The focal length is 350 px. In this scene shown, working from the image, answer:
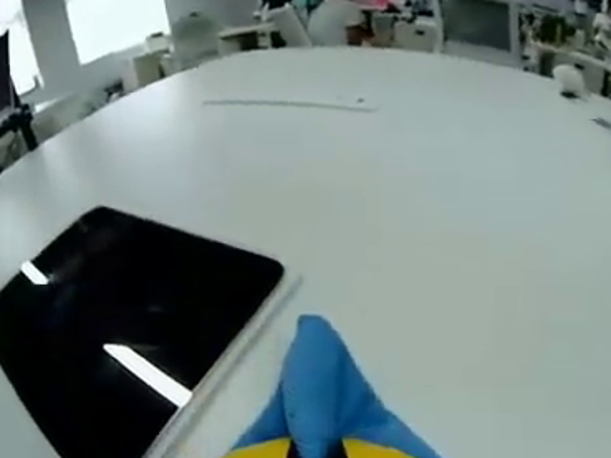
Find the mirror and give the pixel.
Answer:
(126, 331)

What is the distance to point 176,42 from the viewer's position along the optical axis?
9.872ft

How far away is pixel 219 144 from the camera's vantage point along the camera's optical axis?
0.376m

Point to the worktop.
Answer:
(492, 210)

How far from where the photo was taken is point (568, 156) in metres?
0.313

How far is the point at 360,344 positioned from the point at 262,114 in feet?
1.206

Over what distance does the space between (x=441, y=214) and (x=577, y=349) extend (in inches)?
5.08

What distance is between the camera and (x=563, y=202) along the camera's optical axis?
239 mm

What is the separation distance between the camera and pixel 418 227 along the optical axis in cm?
22.2

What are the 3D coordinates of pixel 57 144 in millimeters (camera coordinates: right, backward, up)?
(-514, -591, 201)

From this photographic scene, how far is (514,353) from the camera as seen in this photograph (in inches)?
5.51

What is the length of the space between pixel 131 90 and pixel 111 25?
4.209 ft

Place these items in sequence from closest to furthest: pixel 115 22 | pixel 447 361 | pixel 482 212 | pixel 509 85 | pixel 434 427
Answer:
pixel 434 427 < pixel 447 361 < pixel 482 212 < pixel 509 85 < pixel 115 22

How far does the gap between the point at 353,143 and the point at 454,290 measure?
0.204 meters

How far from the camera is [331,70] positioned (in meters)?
0.661

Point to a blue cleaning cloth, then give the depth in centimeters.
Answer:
(328, 394), 10.9 centimeters

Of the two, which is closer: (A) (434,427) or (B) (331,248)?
(A) (434,427)

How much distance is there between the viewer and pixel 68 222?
291mm

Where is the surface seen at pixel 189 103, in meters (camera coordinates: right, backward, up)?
(-0.202, -0.578, 0.231)

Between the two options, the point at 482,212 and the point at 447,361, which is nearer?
the point at 447,361
